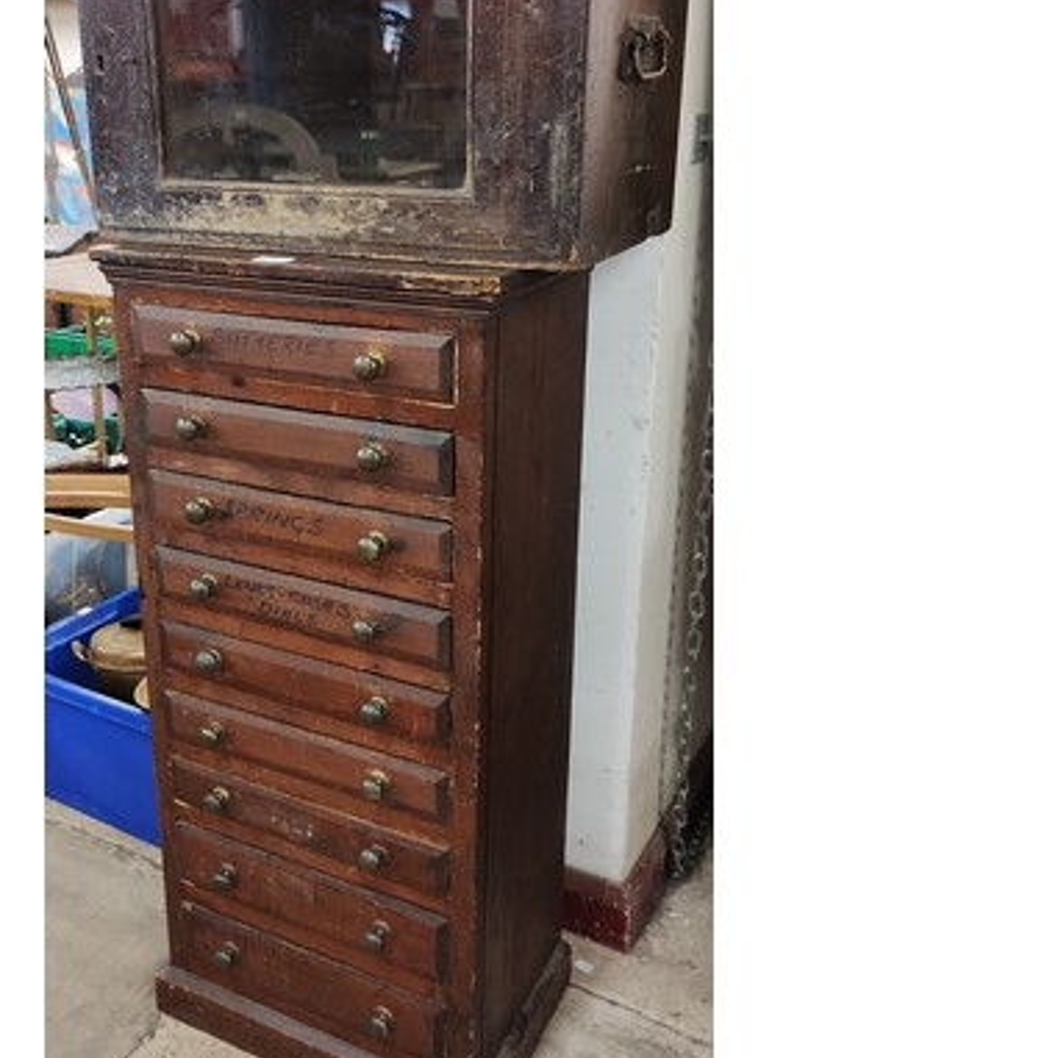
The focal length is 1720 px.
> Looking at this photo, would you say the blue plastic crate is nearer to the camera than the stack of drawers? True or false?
false
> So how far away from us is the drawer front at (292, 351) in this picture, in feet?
Estimated at 5.8 ft.
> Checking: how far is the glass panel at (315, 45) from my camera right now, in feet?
The glass panel at (315, 45) sits about 5.8 ft away.
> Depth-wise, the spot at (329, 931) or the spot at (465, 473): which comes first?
Looks like the spot at (465, 473).
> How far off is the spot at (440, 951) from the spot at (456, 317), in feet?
Close to 2.4 ft.
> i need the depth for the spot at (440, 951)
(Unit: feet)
Roughly 6.3 ft from the viewpoint.
